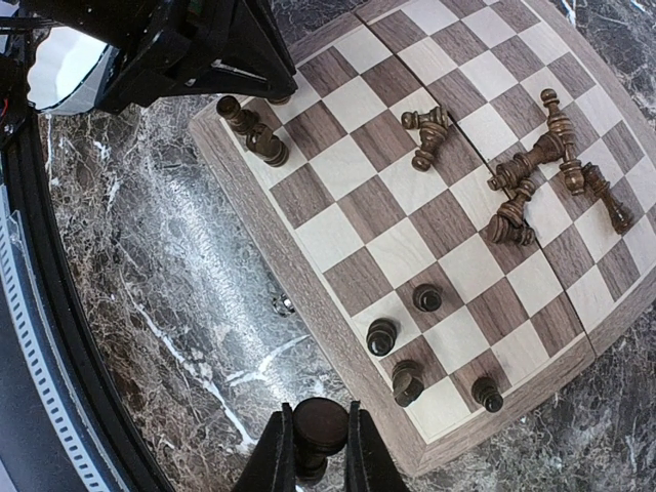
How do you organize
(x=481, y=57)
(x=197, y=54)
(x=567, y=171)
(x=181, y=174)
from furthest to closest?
1. (x=181, y=174)
2. (x=481, y=57)
3. (x=567, y=171)
4. (x=197, y=54)

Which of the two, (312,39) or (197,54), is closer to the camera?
(197,54)

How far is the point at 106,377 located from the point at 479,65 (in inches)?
15.01

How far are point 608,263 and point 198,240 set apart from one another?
0.283m

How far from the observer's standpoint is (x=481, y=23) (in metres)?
0.194

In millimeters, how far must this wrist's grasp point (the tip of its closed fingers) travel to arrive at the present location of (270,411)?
155

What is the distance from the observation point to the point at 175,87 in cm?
15.1

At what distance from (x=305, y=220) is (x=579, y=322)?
0.183m

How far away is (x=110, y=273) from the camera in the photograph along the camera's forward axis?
0.261 meters

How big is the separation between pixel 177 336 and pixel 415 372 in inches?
6.82

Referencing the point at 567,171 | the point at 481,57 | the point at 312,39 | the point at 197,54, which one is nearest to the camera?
the point at 197,54

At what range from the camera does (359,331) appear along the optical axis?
0.651 ft

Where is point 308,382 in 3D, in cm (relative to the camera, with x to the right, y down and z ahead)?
(-0.7, 9.2, 22.6)

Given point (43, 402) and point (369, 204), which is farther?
point (43, 402)

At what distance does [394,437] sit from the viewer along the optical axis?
0.190 meters

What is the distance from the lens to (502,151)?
7.39 inches

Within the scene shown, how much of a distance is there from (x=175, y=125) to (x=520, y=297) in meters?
0.277

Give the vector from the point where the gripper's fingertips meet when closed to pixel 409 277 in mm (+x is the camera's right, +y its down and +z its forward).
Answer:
(51, -35, 101)

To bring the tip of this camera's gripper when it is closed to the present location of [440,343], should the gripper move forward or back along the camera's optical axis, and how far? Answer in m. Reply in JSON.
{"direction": "forward", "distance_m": 0.095}

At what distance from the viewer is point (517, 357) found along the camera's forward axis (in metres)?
0.179

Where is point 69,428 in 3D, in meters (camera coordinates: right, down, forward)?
(-0.253, 0.185, 0.261)

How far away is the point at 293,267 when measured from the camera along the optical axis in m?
0.208

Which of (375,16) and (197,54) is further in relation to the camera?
(375,16)

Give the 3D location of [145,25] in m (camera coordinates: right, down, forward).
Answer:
(-0.071, -0.091, 0.113)

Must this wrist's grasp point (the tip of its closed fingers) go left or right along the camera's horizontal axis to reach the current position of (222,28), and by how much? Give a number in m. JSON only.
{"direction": "left", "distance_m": 0.038}

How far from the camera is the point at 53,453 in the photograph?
0.266 metres

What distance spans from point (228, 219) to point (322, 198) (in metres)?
0.076
